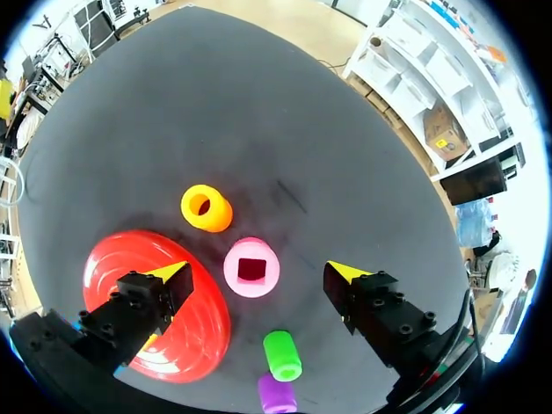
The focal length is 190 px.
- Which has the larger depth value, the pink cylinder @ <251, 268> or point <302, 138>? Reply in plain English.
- Between the pink cylinder @ <251, 268> and point <302, 138>, the one lying at greater depth is point <302, 138>.
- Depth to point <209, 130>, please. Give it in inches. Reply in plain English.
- From the lens, point <209, 130> is about 6.7 inches away.
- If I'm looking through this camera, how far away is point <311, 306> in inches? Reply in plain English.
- Relative to the camera, point <311, 306> sits at a depth of 6.3 inches.
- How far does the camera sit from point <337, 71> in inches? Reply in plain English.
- From the viewpoint of this photo, point <337, 71> is 45.4 inches away.
